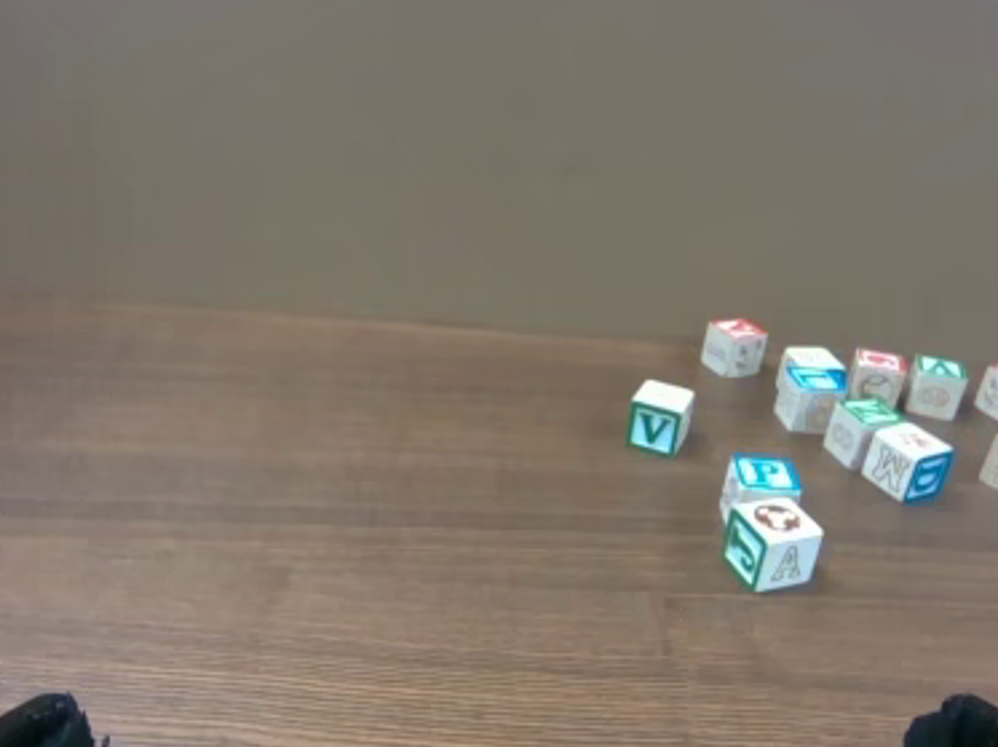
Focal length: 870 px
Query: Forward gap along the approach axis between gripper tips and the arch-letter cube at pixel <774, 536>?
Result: 25.0 cm.
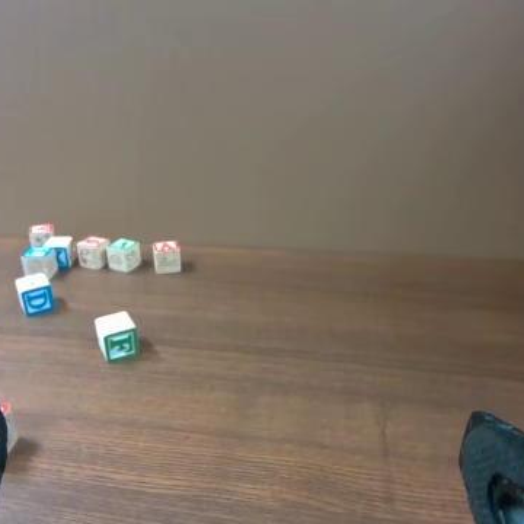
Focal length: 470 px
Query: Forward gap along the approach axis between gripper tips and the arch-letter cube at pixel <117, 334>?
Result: 27.2 cm.
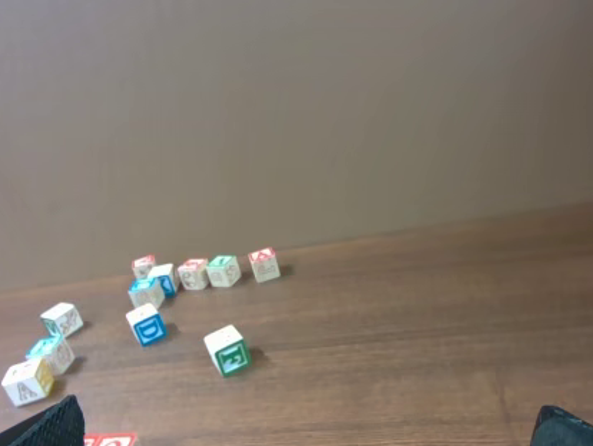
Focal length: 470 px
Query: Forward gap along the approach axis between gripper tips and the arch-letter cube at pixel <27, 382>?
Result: 27.5 cm.
